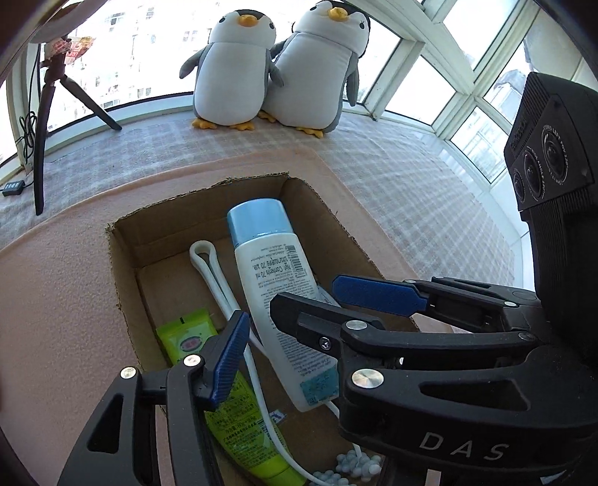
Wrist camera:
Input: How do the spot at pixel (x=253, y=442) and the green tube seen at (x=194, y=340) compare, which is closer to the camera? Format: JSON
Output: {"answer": "spot at pixel (x=253, y=442)"}
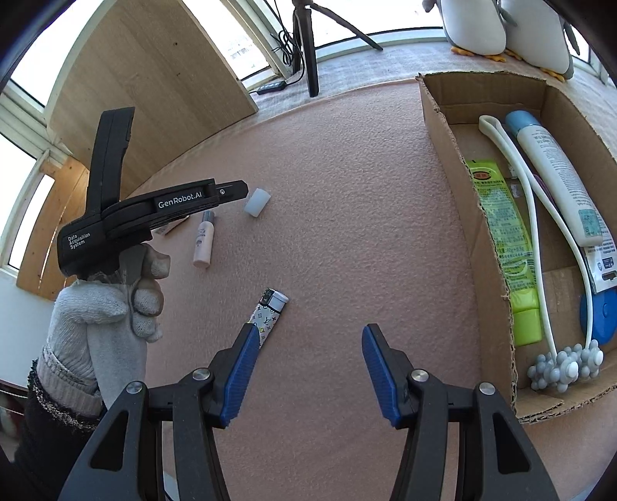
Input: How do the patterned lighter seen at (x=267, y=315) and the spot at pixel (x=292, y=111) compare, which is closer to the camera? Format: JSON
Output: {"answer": "patterned lighter seen at (x=267, y=315)"}
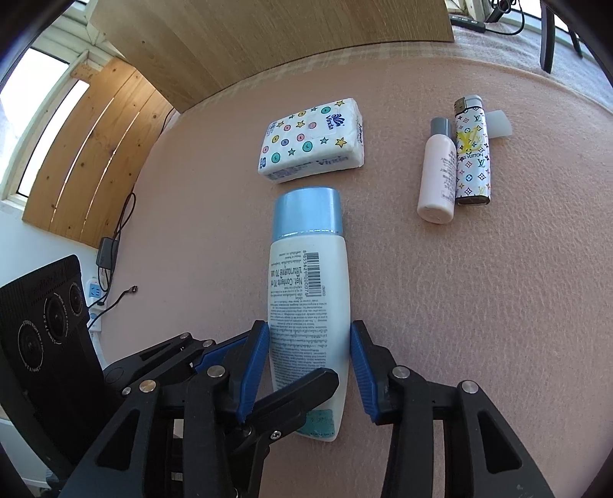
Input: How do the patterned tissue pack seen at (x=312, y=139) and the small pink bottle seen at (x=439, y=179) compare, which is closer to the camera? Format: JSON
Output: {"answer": "small pink bottle"}
